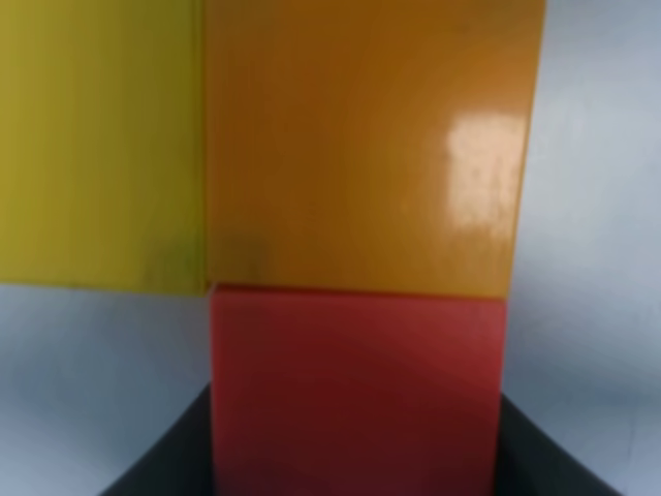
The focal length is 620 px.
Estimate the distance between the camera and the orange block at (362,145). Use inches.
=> 2.9
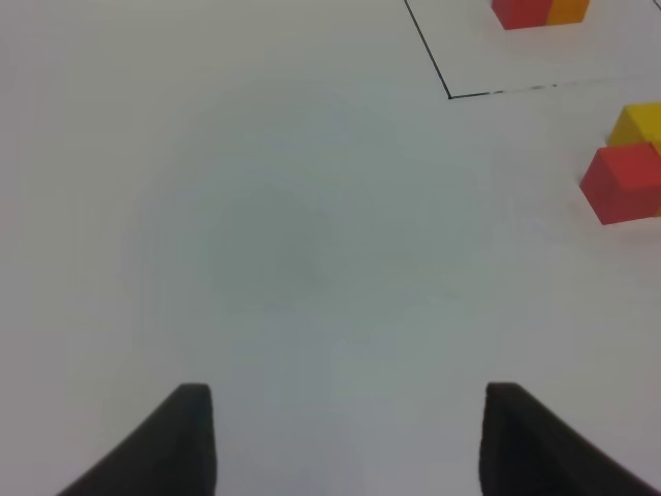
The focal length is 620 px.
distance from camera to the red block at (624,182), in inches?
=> 17.0
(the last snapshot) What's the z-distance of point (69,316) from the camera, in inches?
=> 16.1
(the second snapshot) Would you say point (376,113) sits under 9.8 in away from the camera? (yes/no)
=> no
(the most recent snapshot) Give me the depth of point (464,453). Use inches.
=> 14.2
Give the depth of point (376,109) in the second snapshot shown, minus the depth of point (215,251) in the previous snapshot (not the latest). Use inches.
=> 17.9
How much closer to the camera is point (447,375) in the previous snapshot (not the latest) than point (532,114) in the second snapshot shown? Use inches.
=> 17.8
